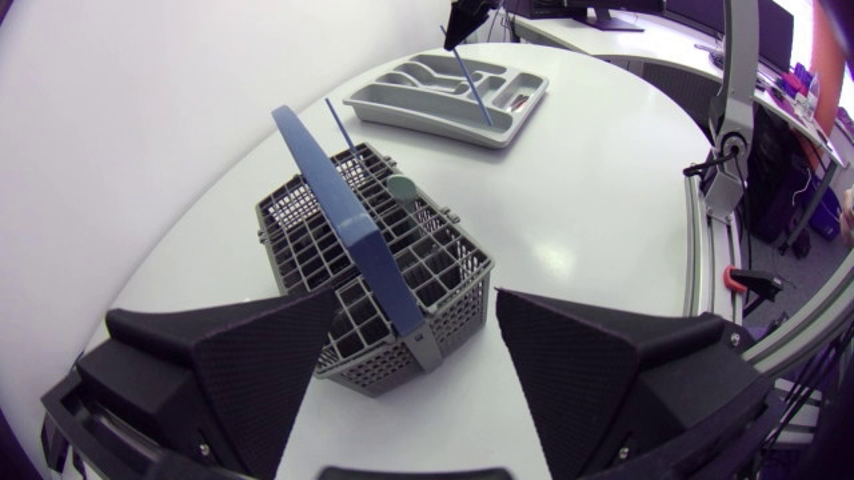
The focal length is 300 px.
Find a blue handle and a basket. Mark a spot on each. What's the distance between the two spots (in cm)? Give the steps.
Blue handle: pixel (356, 231), depth ~ 12.8 cm
Basket: pixel (378, 352), depth ~ 19.1 cm
Gap in the image plane ~ 8.7 cm
Depth gap = 19.1 - 12.8 = 6.3 cm
Distance = sqrt(gap in the image plane**2 + depth gap**2) = sqrt(8.7**2 + 6.3**2) = 10.7 cm
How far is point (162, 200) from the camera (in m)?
0.507
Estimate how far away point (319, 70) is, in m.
0.756
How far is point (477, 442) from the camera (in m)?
0.215
